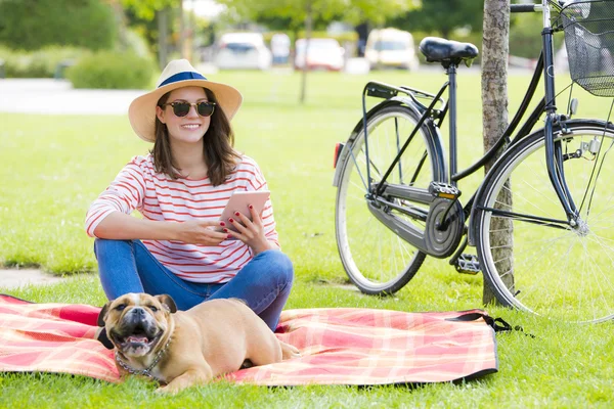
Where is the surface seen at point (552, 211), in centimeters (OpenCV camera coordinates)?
(234, 6, 835)

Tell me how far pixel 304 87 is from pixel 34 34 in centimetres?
1657

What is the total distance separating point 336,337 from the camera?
4238 millimetres

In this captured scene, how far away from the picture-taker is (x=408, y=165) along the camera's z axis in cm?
546

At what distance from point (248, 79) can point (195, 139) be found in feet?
96.3

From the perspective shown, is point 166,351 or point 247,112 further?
point 247,112

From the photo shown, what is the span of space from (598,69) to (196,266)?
208cm

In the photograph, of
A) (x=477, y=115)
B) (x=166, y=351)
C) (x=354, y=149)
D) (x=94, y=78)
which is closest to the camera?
(x=166, y=351)

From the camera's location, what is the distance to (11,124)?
15766 millimetres

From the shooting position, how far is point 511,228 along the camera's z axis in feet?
16.0

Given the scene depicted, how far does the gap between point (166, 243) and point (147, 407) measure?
3.95ft

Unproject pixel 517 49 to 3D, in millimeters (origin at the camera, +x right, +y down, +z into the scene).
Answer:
(12308, -9074, 51156)

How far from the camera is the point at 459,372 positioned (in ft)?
11.9

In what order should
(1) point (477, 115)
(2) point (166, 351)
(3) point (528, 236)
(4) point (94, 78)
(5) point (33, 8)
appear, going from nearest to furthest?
(2) point (166, 351), (3) point (528, 236), (1) point (477, 115), (4) point (94, 78), (5) point (33, 8)

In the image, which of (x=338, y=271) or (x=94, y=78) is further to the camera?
(x=94, y=78)

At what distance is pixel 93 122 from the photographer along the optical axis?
1655cm

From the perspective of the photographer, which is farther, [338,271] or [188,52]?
[188,52]

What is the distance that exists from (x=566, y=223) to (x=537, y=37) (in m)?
46.8

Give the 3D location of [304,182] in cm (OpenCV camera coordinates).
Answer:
(-3, -25, 1004)

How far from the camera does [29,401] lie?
329 cm

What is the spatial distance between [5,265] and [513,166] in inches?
141

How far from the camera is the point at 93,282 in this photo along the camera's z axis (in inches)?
215

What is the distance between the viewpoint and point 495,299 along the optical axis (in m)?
4.86
